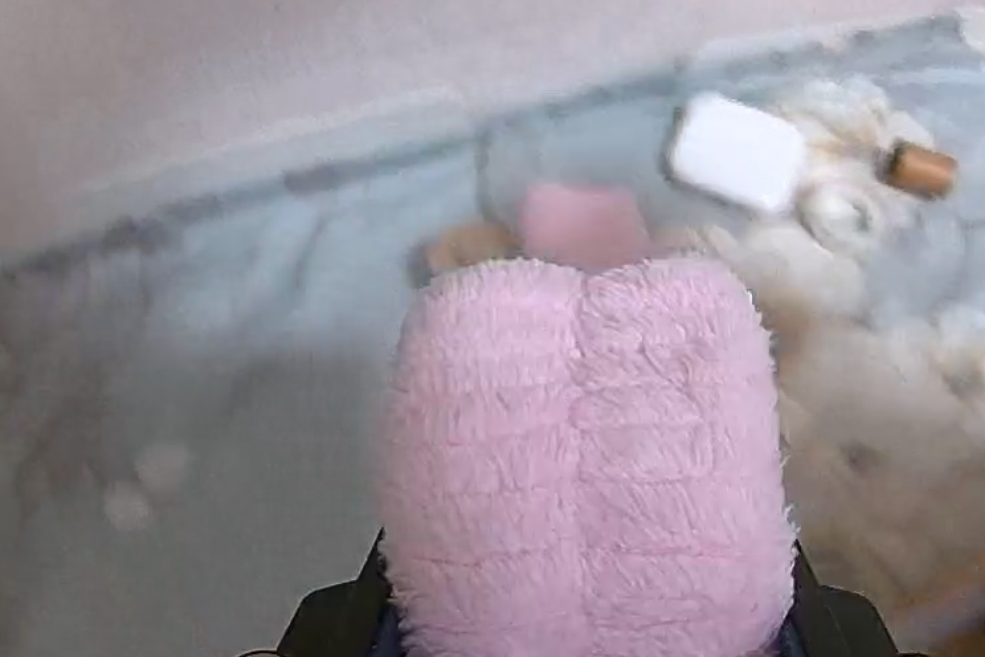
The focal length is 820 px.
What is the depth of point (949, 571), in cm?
31.5
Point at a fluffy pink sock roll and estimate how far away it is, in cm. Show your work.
Position in the image: (585, 511)
Edge pixels: (384, 535), (792, 535)
Size in pixels = 792 − 384 = 408 px
True size ≈ 4.9 cm
Depth = focal length × true size ÷ size in pixels = 820 × 4.9 ÷ 408 = 9.8 cm
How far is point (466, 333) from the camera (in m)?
0.096
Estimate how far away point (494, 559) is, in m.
0.091
